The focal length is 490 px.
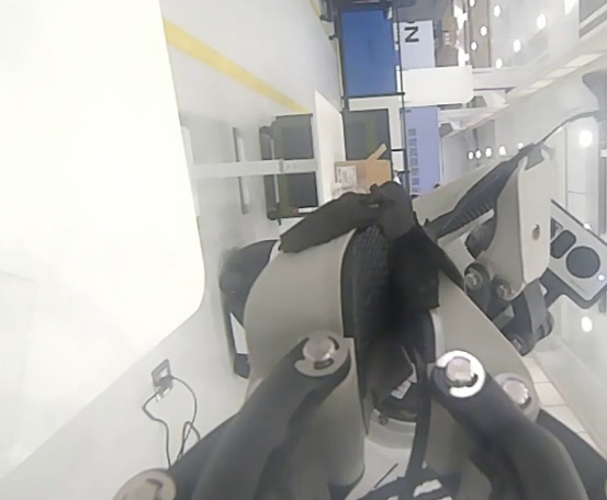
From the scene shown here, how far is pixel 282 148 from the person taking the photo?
10.014 ft

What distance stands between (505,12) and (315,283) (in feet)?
24.595

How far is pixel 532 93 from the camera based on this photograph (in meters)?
6.575

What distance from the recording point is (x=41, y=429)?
1.258 feet

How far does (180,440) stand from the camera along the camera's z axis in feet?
6.490

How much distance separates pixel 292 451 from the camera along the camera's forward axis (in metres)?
0.087

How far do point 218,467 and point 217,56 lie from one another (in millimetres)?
2686

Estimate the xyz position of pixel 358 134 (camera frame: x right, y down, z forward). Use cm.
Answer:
(41.1, -79.3, 331.4)

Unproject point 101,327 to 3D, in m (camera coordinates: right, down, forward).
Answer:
(-0.160, 0.064, 0.455)

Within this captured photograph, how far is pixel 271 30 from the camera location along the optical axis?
3559 millimetres

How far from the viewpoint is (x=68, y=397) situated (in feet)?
1.348

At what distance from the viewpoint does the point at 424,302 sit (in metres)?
0.123

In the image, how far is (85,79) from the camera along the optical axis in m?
0.456

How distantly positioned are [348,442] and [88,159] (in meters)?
0.414

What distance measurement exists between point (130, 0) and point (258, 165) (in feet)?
5.062

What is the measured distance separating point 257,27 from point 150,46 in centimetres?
291.8

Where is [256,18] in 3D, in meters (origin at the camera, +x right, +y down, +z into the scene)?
(-0.248, -1.464, 3.194)

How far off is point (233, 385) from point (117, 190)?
213.5 centimetres
